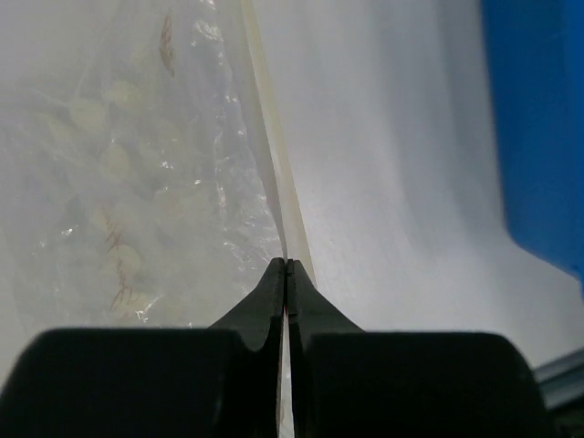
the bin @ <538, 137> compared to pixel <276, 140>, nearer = The bin @ <538, 137>.
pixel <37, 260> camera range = 0.302 metres.
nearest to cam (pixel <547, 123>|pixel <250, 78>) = Pixel <547, 123>.
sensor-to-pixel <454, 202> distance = 0.331 metres.
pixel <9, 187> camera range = 0.291 metres.
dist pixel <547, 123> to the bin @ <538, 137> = 0.015 metres.
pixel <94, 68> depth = 0.283 metres.
